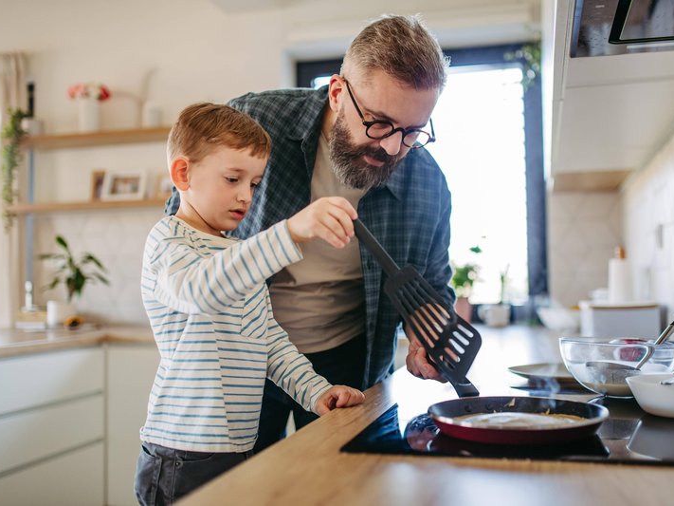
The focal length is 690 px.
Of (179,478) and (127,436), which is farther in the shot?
(127,436)

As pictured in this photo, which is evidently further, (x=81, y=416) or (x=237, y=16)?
(x=237, y=16)

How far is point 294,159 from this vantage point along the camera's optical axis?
1470 millimetres

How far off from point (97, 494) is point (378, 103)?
2.16 m

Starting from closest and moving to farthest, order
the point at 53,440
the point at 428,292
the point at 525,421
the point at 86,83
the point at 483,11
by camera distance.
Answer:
the point at 525,421
the point at 428,292
the point at 53,440
the point at 483,11
the point at 86,83

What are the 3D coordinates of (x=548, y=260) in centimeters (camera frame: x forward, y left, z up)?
(311, -95, -3)

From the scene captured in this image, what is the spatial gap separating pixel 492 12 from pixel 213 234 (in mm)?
2274

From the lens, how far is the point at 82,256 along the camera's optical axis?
11.5ft

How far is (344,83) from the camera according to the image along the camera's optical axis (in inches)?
52.9

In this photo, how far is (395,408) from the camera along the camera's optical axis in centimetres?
97

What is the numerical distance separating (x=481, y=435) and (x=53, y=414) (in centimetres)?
224

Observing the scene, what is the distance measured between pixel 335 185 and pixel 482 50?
6.67 feet

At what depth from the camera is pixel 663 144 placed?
186 centimetres

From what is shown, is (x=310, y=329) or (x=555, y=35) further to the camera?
(x=310, y=329)

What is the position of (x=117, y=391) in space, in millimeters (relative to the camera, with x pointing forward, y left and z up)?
(2793, 878, -553)

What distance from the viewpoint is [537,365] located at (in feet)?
4.38

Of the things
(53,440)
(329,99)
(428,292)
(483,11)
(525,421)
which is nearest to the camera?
(525,421)

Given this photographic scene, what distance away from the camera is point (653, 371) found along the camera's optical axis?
1.04 metres

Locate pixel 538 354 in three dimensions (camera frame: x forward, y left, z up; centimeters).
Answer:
(183, -53, -27)

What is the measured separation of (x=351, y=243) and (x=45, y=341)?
62.2 inches

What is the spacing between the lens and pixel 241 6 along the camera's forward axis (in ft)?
10.6

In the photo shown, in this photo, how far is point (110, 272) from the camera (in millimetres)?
3480

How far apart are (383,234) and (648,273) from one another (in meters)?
1.11
